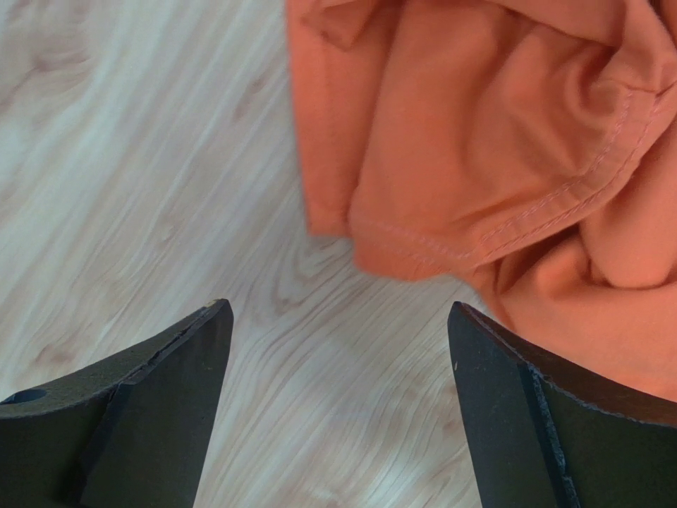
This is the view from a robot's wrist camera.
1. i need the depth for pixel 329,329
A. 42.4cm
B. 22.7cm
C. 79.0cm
B. 22.7cm
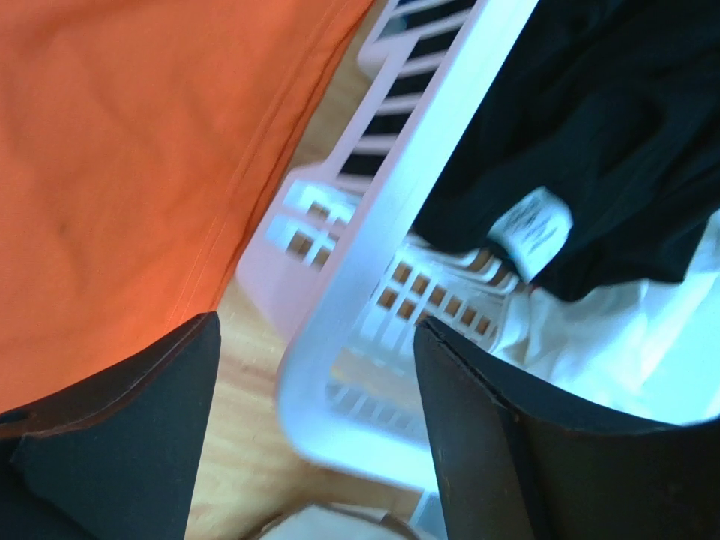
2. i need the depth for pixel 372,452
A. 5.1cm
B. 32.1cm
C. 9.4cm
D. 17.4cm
D. 17.4cm
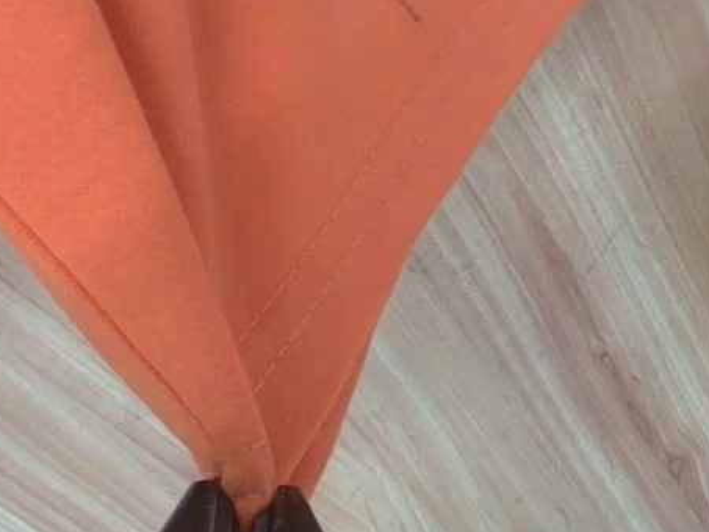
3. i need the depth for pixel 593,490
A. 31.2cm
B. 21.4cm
A. 31.2cm
